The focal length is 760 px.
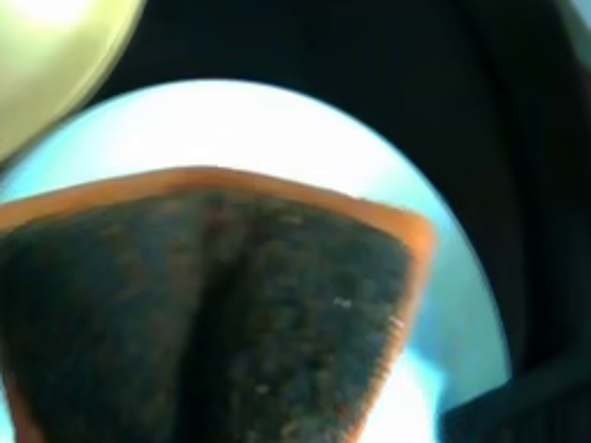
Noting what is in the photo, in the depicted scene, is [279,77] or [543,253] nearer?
[279,77]

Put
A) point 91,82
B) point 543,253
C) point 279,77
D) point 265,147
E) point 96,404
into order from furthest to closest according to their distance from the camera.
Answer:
1. point 543,253
2. point 279,77
3. point 265,147
4. point 91,82
5. point 96,404

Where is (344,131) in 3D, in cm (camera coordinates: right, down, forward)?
(1.3, -2.6, 22.4)

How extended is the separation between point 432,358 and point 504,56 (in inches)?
4.81

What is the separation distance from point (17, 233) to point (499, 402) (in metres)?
0.191

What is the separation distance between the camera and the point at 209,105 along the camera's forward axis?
8.12 inches

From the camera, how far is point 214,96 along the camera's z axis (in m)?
0.206

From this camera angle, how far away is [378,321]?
0.280 feet

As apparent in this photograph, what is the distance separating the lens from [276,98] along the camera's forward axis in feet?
0.705

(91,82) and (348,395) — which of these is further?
(91,82)

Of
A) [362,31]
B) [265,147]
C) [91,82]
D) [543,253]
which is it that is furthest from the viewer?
[543,253]

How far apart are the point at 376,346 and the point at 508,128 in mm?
238

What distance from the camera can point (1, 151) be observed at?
0.604 feet

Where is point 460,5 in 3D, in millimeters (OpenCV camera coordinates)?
(60, -81, 304)

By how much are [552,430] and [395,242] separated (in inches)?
6.45

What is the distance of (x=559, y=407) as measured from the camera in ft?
0.745

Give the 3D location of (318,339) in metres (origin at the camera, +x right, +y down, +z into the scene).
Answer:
(0.002, 0.013, 0.083)

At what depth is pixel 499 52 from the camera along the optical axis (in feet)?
1.007

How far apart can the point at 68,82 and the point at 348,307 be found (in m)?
0.136

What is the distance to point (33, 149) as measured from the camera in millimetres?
186

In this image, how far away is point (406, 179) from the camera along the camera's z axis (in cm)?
23.7

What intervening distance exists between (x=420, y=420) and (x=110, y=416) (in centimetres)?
19.2

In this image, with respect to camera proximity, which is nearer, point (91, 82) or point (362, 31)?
point (91, 82)
